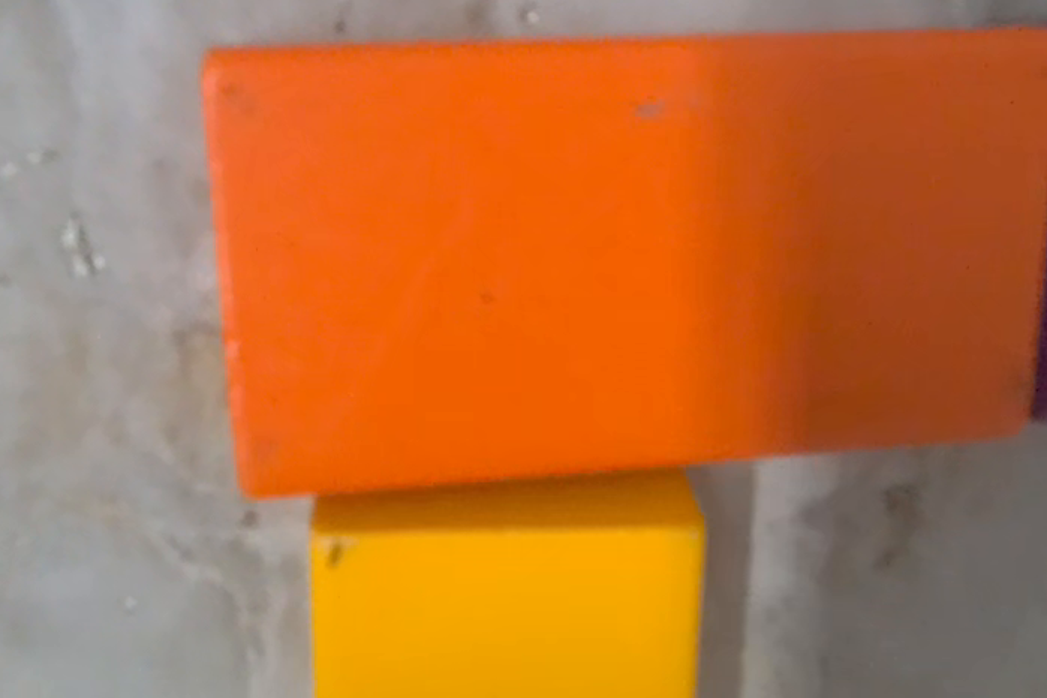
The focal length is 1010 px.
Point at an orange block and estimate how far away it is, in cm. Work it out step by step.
Position in the image: (605, 253)
Opposite edges: (222, 272), (1044, 251)
Size in pixels = √((1044 - 222)² + (272 - 251)²) = 822 px
Physical size ≈ 5.9 cm
Depth = focal length · physical size / size in pixels = 1010 · 5.9 / 822 = 7.2 cm
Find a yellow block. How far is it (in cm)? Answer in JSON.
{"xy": [507, 610], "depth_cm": 7.4}
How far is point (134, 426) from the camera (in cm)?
8.3
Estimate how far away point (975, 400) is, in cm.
7.7
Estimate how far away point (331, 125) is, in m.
0.065
